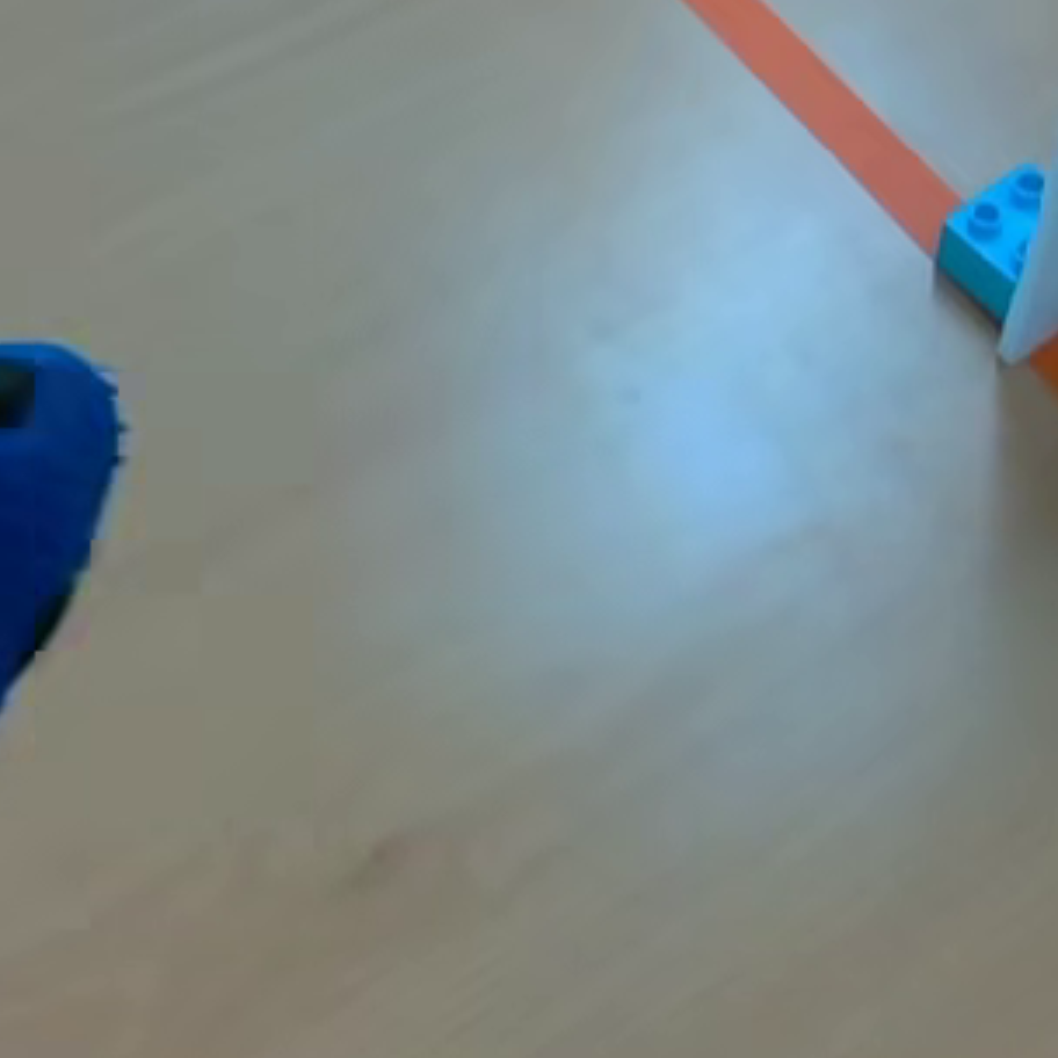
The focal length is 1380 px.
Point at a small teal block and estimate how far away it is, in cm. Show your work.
Pixel: (990, 238)
Opposite edges: (969, 295), (1006, 175)
Apparent size = √((1006 − 969)² + (295 − 175)²) = 126 px
True size ≈ 3.4 cm
Depth = focal length × true size ÷ apparent size = 1380 × 3.4 ÷ 126 = 37.2 cm
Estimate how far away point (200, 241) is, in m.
0.404
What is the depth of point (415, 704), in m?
0.331
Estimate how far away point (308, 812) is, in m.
0.321
